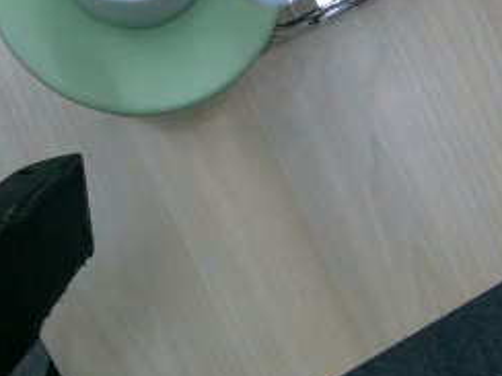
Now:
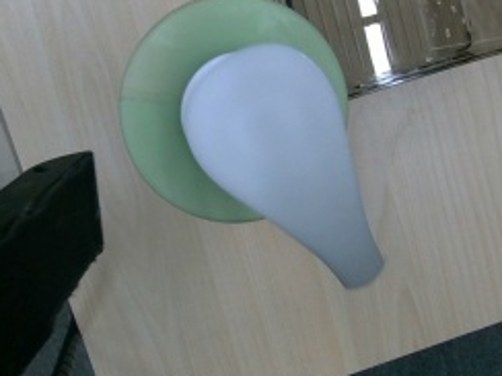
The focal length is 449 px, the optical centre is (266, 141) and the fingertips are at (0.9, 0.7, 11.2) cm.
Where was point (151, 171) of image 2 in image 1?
[39, 58]
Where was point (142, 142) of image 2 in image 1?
[13, 15]
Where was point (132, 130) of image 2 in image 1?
[2, 7]
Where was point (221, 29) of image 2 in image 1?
out of view
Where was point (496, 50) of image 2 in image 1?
out of view
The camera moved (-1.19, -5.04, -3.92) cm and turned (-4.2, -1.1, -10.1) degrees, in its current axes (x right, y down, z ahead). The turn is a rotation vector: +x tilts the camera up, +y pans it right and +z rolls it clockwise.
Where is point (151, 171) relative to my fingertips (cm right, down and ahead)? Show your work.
Match in image 1: (39, 58)
Lens distortion: small
Corrected for the turn = (39, 58) rotated by (4.2, 1.1, 10.1) degrees = (66, -14)
Parallax in y = -14 - 171 = -185 px
Pixels from centre = -14 - 141 = -155 px
Depth = (focal length × move down - pixels from centre × move ahead) / parallax = (449 × (-5.04) - (-155) × (-3.92)) / (-185) = (-2262.96 - 607.6) / (-185) = -2870.56 / (-185) = 15.5 cm
Right of the camera = (x - centre x) × depth / focal length = (151 - 266) × 15.5 / 449 = -4.0 cm
Down from the camera = (y - centre y) × depth / focal length = (171 - 141) × 15.5 / 449 = 1.0 cm
Offset = (right, down, depth) - fingertips = (-4.0, 1.0, 15.5) - (0.9, 0.7, 11.2) = (-4.9, 0.3, 4.3) cm
Between the fingers? no
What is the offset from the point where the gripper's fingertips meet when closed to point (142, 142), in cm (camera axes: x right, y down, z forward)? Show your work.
Match in image 1: (13, 15)
Lens distortion: small
Corrected for the turn = (13, 15) rotated by (4.2, 1.1, 10.1) degrees = (47, -63)
Parallax in y = -63 - 142 = -205 px
Pixels from centre = -63 - 141 = -204 px
Depth = (focal length × move down - pixels from centre × move ahead) / parallax = (449 × (-5.04) - (-204) × (-3.92)) / (-205) = (-2262.96 - 799.68) / (-205) = -3062.64 / (-205) = 14.9 cm
Right of the camera = (x - centre x) × depth / focal length = (142 - 266) × 14.9 / 449 = -4.1 cm
Down from the camera = (y - centre y) × depth / focal length = (142 - 141) × 14.9 / 449 = 0.0 cm
Offset = (right, down, depth) - fingertips = (-4.1, 0.0, 14.9) - (0.9, 0.7, 11.2) = (-5.0, -0.7, 3.7) cm
Between the fingers? no
